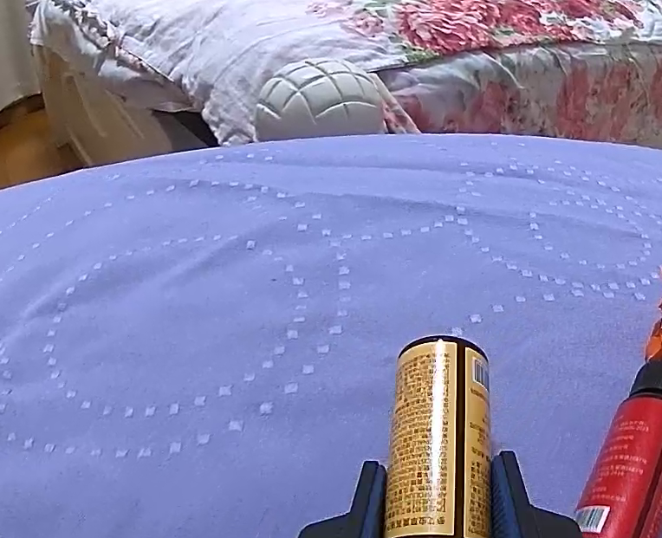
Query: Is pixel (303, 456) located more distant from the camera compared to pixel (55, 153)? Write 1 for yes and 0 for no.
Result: 0
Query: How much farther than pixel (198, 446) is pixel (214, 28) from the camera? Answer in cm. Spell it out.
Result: thirty-one centimetres
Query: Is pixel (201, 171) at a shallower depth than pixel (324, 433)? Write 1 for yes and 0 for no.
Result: 0
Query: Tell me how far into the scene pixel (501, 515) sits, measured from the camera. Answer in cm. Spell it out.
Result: nine centimetres
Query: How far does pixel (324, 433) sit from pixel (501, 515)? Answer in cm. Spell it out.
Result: six centimetres
